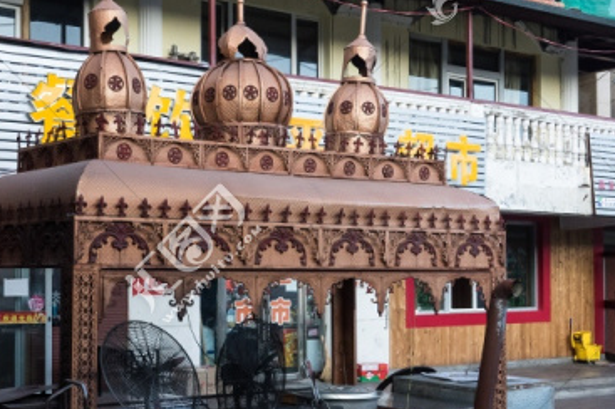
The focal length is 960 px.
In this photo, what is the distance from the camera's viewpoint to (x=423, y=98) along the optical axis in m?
16.5

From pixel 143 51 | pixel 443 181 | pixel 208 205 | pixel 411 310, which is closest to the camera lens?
pixel 208 205

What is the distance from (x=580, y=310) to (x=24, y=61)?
1474cm

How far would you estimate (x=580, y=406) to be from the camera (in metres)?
17.2

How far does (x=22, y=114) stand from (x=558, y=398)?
11182mm

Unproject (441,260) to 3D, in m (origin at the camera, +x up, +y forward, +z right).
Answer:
(-0.56, 9.72, 1.30)

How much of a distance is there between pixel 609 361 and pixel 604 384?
353 centimetres

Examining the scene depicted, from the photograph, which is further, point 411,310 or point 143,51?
point 411,310

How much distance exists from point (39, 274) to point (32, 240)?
576cm

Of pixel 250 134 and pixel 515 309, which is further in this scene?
pixel 515 309

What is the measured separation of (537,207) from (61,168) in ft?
38.9

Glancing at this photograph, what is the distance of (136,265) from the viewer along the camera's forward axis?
24.9ft

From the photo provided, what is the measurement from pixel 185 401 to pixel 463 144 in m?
9.67

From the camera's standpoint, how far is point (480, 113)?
17316 mm

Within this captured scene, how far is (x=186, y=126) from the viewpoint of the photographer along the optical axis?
12.1m

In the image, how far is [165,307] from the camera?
580 inches

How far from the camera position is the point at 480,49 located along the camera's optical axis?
66.4ft

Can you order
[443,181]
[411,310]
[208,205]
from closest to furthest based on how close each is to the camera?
[208,205] → [443,181] → [411,310]

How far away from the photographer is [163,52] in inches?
597

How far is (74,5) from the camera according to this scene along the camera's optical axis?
47.7 ft

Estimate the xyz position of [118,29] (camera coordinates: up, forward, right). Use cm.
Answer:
(164, 894, -178)

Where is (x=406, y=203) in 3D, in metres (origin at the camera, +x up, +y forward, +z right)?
(0.00, 9.46, 0.93)

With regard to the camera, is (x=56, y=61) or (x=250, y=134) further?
(x=56, y=61)
